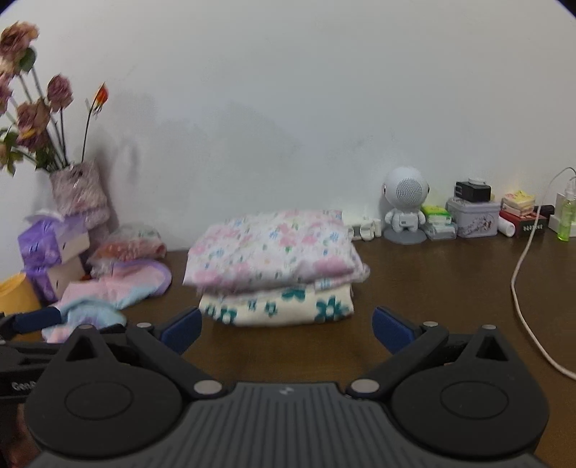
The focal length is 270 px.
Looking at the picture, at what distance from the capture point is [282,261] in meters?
0.265

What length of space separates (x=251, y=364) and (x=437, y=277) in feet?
0.892

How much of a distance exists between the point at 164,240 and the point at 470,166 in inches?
26.91

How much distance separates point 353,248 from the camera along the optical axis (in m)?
0.274

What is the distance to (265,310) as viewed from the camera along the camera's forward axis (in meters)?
0.280

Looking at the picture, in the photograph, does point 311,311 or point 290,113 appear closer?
point 311,311

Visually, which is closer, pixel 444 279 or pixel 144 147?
pixel 444 279

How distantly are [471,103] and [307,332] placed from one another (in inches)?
20.90

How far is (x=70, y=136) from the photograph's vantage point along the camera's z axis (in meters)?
0.475

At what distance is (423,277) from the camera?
0.344 metres

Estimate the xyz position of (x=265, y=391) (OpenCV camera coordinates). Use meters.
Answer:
(-0.005, 0.035, 0.057)

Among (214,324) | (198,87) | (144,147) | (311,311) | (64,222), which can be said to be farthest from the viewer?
(144,147)

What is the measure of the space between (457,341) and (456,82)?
54.5 cm

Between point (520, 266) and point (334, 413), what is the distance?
444mm

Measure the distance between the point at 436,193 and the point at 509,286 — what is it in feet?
0.858

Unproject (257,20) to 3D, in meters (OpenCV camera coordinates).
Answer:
(-0.059, -0.424, 0.376)

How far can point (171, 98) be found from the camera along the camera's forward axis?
1.464 feet

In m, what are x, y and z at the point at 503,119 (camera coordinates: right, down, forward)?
(0.464, -0.272, 0.395)

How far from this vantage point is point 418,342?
76 millimetres

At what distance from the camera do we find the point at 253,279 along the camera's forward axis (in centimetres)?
26.7

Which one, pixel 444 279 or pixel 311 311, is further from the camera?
pixel 444 279

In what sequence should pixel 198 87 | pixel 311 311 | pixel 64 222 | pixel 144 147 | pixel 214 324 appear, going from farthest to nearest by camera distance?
pixel 144 147 > pixel 198 87 > pixel 64 222 > pixel 214 324 > pixel 311 311

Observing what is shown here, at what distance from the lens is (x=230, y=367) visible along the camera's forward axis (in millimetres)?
240
